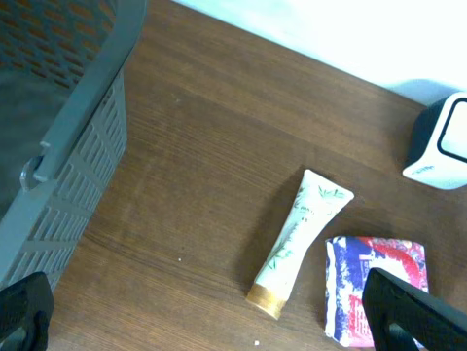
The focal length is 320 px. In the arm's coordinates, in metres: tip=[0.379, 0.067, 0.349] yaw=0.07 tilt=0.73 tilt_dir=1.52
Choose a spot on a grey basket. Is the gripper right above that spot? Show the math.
Grey basket: at (56, 40)
Going straight down, the gripper lands at: (181, 267)
Error right in the image ~ -0.151 m
Error up in the image ~ 0.248 m
Image right, in the arm's axes = (cos(yaw), sin(yaw)) = (cos(0.07), sin(0.07)) = (0.998, 0.070)
Image up, in the arm's axes = (-sin(yaw), cos(yaw)) = (-0.070, 0.998)
Move = error right * image right + error up * image up = -0.151 * (0.998, 0.070) + 0.248 * (-0.070, 0.998) = (-0.168, 0.237) m
New position = tip + move = (0.379, 0.067) + (-0.168, 0.237) = (0.211, 0.304) m
Distance to move = sqrt((-0.168)**2 + 0.237**2) = 0.291 m
Lined up (within 0.02 m)? 0.291 >= 0.02, so no
